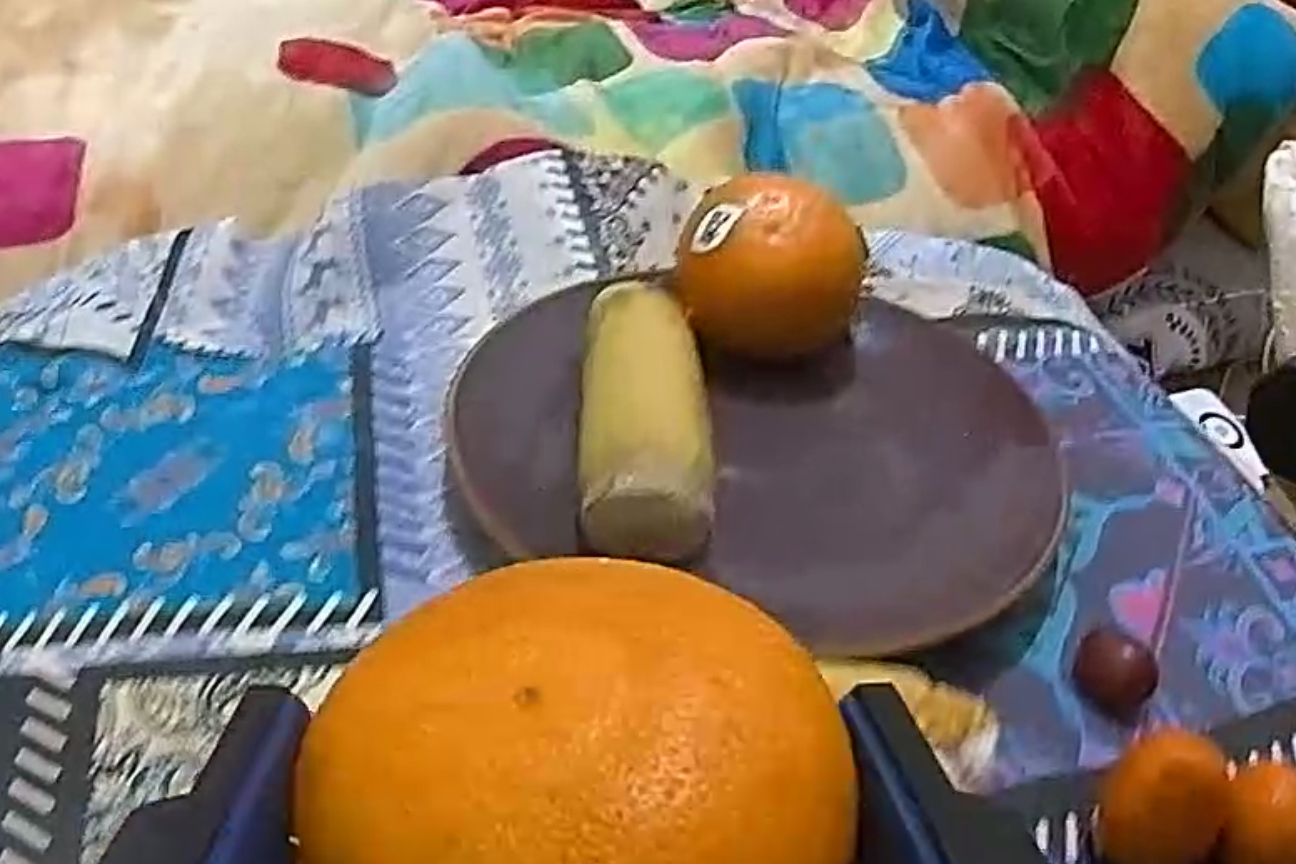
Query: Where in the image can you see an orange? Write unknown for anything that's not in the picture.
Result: (769,269)
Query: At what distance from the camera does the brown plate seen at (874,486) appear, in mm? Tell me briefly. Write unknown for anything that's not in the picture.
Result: The brown plate seen at (874,486) lies at roughly 316 millimeters from the camera.
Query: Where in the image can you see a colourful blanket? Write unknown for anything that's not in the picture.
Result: (574,69)
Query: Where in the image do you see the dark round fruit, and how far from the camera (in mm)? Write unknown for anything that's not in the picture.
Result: (1116,669), 249 millimeters
